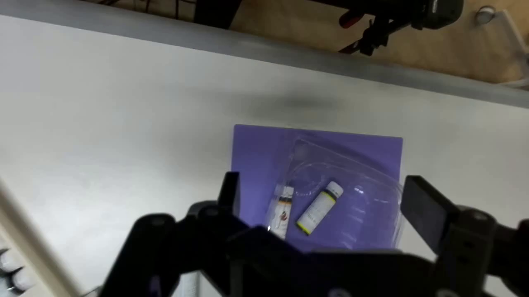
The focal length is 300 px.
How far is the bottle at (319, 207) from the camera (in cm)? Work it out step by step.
Actual span ≈ 8.2 cm
Edge pixels: (301, 230), (338, 184)
Span in pixels = sqrt((338 - 301)^2 + (230 - 184)^2) = 59 px
Depth = focal length * actual span / span in pixels = 300 * 8.2 / 59 = 41.7 cm
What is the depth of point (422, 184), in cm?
14.3
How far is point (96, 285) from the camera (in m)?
0.35
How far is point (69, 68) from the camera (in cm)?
33.4
